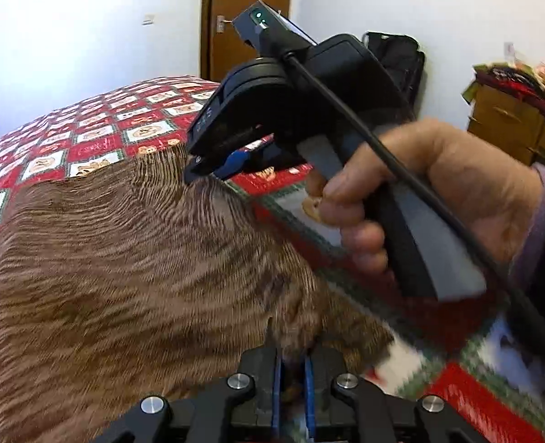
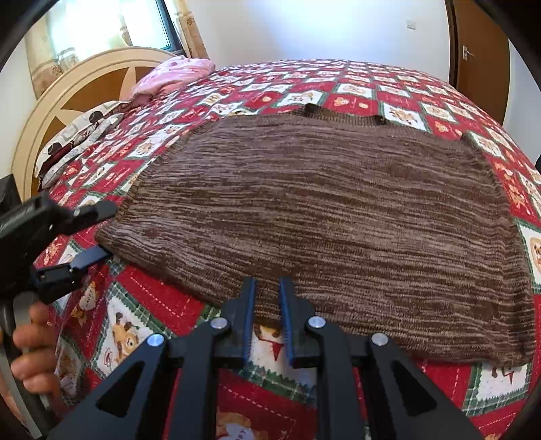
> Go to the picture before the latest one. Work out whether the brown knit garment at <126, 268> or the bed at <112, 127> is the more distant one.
That would be the bed.
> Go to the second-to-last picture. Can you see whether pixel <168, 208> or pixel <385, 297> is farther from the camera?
Farther: pixel <168, 208>
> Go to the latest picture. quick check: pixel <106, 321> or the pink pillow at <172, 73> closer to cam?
Pixel <106, 321>.
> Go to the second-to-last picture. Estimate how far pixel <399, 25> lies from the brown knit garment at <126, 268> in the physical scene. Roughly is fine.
I get 213 cm.
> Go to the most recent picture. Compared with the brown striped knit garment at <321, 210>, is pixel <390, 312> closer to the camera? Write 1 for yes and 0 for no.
1
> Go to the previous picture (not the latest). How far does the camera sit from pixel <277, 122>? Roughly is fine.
Pixel <277, 122> sits about 13 cm away.
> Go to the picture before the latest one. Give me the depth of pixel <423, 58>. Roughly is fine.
Roughly 138 cm.
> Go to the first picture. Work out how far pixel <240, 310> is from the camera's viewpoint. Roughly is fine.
Estimated at 12 cm.
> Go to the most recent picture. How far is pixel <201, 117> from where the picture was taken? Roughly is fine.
That's 41 cm.
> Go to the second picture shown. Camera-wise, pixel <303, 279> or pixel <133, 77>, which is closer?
Pixel <303, 279>, it seems.
